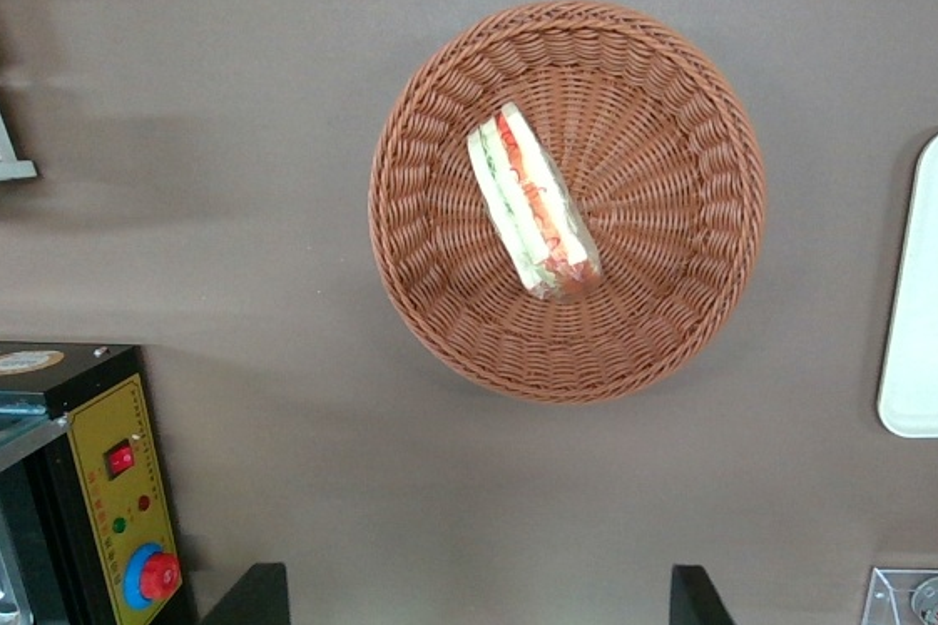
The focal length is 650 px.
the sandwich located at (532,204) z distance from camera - 43.8 centimetres
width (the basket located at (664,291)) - 29.0 centimetres
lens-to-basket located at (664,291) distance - 54.0 centimetres
